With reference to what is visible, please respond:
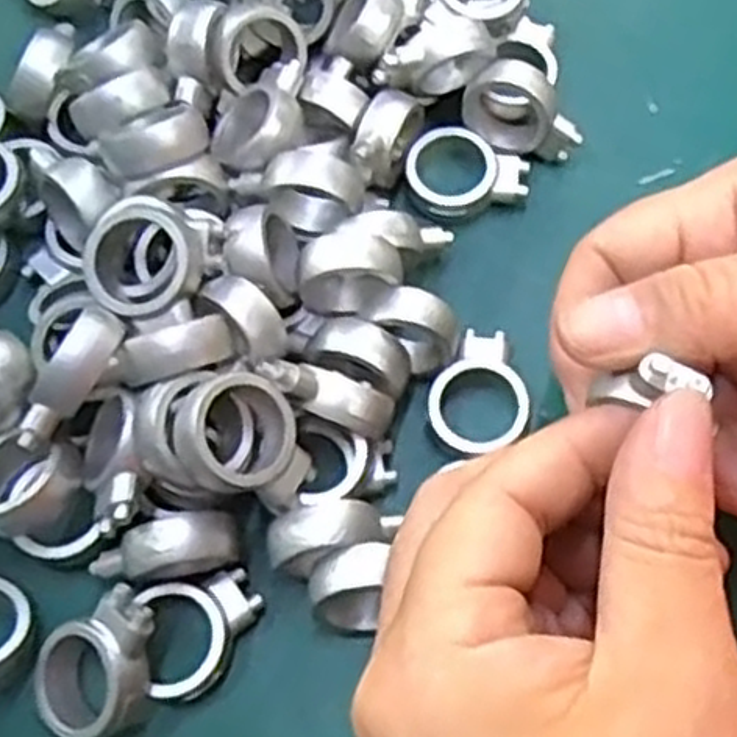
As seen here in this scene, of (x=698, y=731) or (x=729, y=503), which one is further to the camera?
(x=729, y=503)

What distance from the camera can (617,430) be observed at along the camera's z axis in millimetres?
200

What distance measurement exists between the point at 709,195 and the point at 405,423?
98 mm

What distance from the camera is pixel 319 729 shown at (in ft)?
0.828

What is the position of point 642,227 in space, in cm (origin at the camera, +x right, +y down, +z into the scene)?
(6.1, -3.1, 22.9)

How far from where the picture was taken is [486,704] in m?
0.168

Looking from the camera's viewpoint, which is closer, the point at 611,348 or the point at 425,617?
the point at 425,617

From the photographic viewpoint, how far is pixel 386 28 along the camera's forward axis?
28.8 cm

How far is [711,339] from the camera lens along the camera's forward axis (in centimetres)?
19.7

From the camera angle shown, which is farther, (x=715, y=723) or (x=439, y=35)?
(x=439, y=35)

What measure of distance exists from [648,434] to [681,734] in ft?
0.169

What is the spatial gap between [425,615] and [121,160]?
146 millimetres

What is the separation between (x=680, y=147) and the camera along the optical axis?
0.972ft

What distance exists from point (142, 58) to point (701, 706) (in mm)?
215

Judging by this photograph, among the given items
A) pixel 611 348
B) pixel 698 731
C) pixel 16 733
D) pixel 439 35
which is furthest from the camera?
pixel 439 35

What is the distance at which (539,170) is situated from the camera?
0.977 ft

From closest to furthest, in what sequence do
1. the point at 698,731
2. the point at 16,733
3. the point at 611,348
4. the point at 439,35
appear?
the point at 698,731 < the point at 611,348 < the point at 16,733 < the point at 439,35

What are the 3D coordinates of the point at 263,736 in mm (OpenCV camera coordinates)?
(-24, 84, 251)

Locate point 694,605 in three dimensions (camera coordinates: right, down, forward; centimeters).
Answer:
(5.5, 4.0, 17.5)

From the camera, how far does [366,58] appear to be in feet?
0.946

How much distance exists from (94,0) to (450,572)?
225 mm

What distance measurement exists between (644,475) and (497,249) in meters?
0.118

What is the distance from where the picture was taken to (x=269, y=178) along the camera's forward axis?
0.269 m
